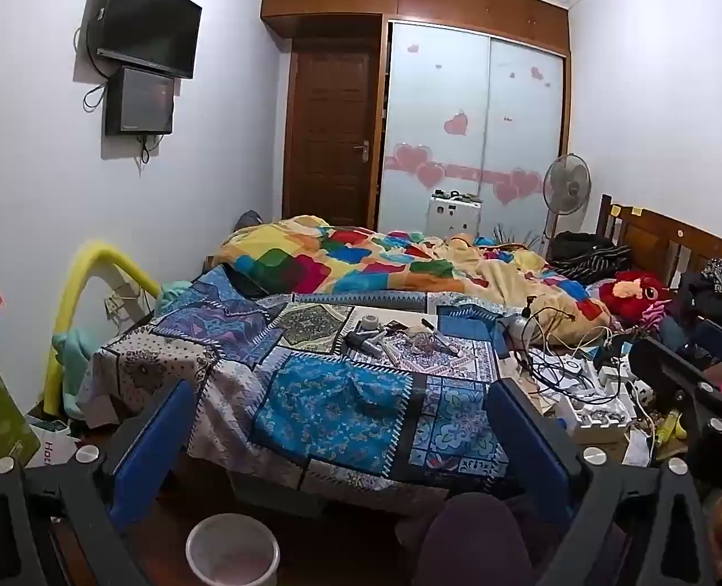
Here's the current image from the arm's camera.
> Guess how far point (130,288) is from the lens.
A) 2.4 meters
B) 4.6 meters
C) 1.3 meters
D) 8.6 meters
C
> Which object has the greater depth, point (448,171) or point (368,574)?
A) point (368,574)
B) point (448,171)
B
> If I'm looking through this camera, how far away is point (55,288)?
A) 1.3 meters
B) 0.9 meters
B
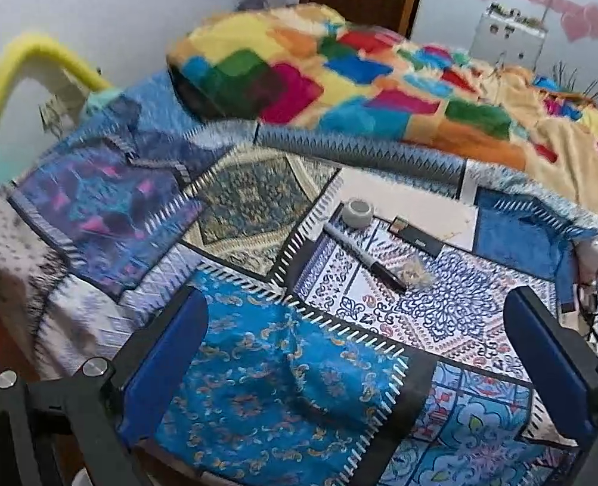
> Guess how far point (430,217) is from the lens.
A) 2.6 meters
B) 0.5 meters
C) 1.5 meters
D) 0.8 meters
B
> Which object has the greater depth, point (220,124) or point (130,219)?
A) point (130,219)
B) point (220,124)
B
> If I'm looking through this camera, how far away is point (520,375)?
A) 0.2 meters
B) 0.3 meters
B
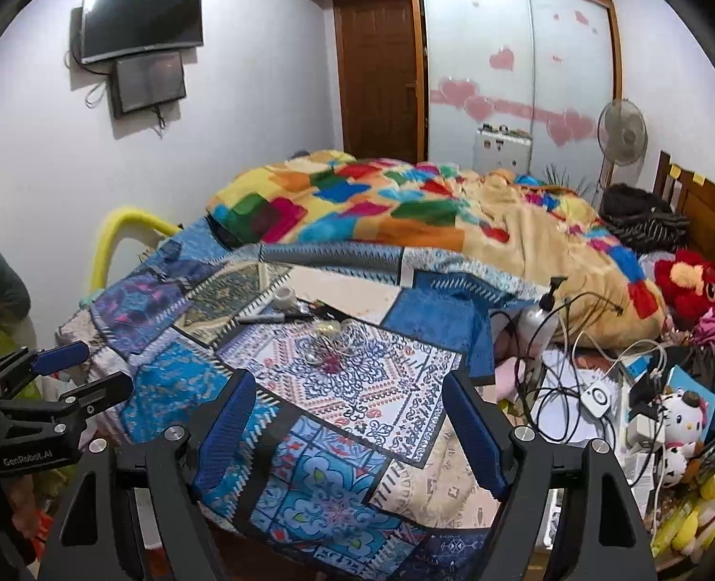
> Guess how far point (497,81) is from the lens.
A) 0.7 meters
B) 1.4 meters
B
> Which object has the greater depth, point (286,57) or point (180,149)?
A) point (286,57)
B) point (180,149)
A
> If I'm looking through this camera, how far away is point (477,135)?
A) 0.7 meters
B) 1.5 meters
B
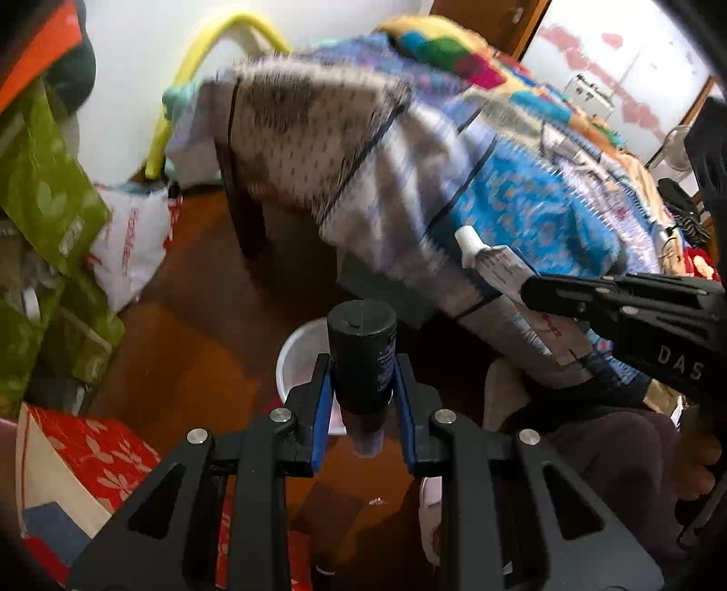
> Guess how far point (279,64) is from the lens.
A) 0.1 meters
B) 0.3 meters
B
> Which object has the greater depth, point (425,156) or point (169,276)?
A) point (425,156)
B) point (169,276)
B
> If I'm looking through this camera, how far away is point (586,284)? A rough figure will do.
0.1 meters.
